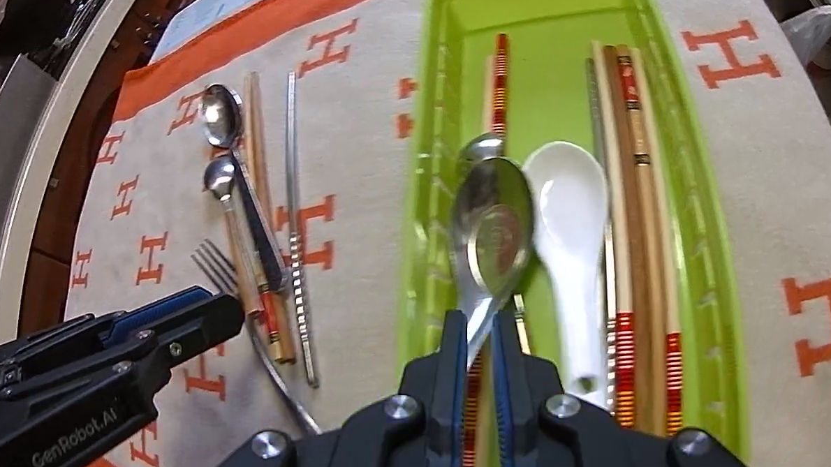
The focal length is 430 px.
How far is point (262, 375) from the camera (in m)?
0.204
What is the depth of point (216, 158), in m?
0.273
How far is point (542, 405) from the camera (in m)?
0.079
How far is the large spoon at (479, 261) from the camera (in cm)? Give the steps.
True size ≈ 3.0 cm
Edge pixels: (452, 261), (528, 261)
Apparent size = 528 − 452 = 76 px
Distance = focal length × true size / apparent size = 430 × 3.0 / 76 = 17.0 cm
